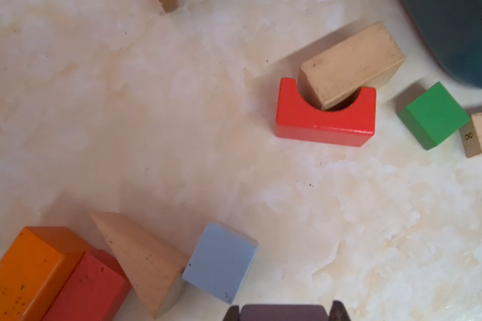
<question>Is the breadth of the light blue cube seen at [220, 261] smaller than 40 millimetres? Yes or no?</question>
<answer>Yes.</answer>
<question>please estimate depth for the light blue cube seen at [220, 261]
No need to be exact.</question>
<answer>14 centimetres.</answer>
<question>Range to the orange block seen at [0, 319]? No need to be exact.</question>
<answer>14 centimetres.</answer>
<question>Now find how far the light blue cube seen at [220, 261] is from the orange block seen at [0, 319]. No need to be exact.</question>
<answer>11 centimetres.</answer>
